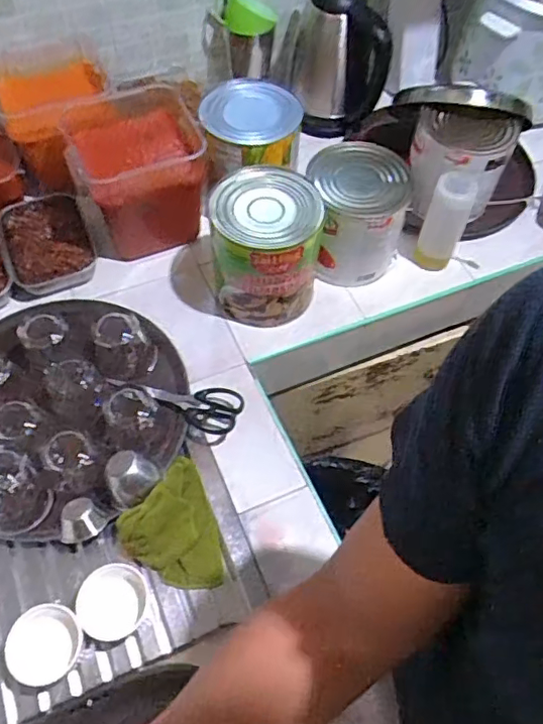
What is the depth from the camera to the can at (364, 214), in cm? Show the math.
Edges: (357, 141), (357, 286)
Real span parallel to the image plane ≈ 22.3 cm
Span in pixels = 286 − 141 = 145 px
Focal length ≈ 570 px
Distance from the camera = focal length × real span / span in pixels = 570 × 22.3 / 145 = 87.7 cm
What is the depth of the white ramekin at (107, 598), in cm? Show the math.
Edges: (111, 563), (111, 643)
Real span parallel to the image plane ≈ 9.2 cm
Span in pixels = 643 − 563 = 80 px
Distance from the camera = focal length × real span / span in pixels = 570 × 9.2 / 80 = 65.5 cm
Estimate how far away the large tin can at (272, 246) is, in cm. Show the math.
Edges: (265, 166), (265, 327)
Real span parallel to the image plane ≈ 23.3 cm
Span in pixels = 327 − 166 = 161 px
Distance from the camera = focal length × real span / span in pixels = 570 × 23.3 / 161 = 82.5 cm
